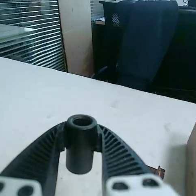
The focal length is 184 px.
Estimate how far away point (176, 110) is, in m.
0.39
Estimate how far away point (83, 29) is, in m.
1.47
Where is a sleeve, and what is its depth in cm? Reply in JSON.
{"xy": [81, 147], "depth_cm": 12.1}
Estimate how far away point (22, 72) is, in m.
0.52
